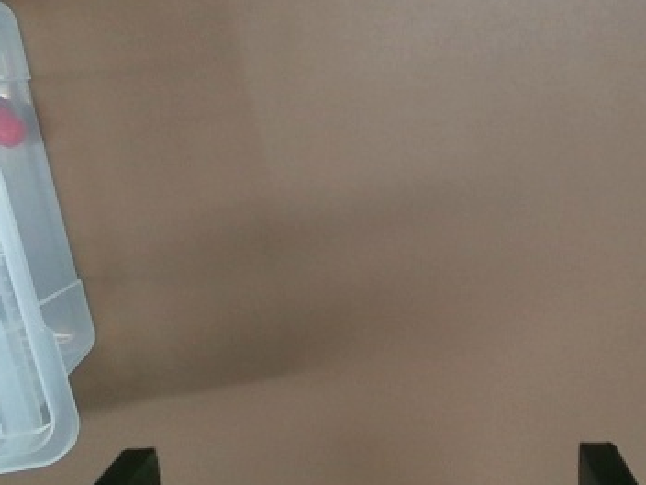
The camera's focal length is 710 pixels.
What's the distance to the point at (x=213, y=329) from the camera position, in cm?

approx. 70.3 centimetres

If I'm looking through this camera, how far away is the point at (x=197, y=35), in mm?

approx. 643 millimetres

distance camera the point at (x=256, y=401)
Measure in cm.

approx. 71.0 centimetres

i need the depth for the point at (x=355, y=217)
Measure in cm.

approx. 65.6 centimetres

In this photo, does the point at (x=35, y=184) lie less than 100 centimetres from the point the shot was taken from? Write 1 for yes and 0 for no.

1

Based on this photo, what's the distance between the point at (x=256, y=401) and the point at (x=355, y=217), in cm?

approx. 20.6 centimetres

